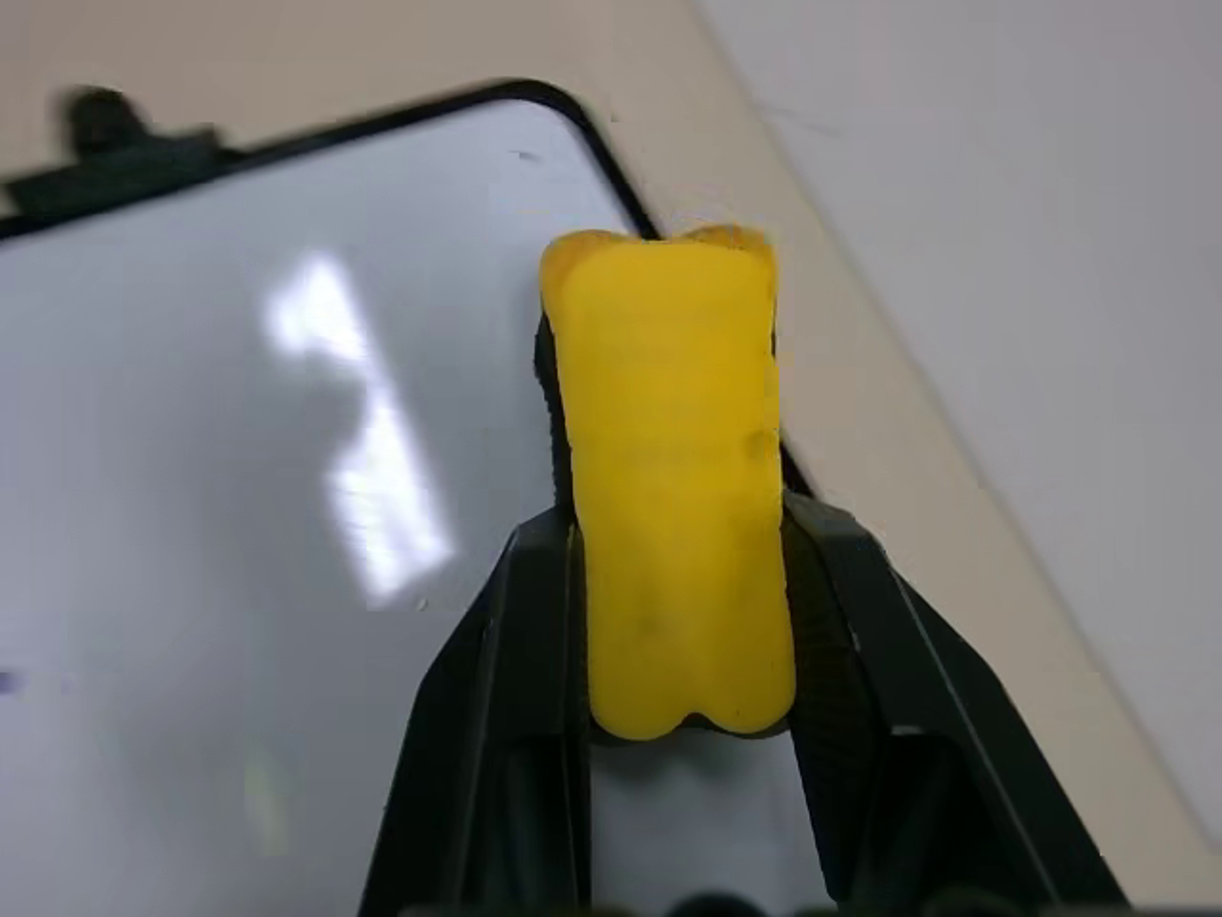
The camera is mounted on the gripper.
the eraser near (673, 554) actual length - 61 millimetres
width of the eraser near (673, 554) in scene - 26 millimetres
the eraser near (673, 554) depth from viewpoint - 87 millimetres
